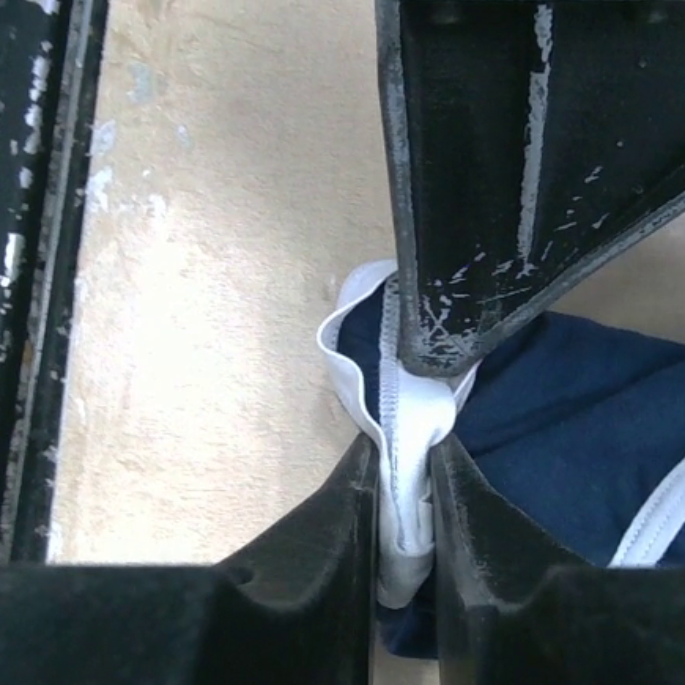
sideways move to the navy cloth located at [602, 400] (inches): right: 2
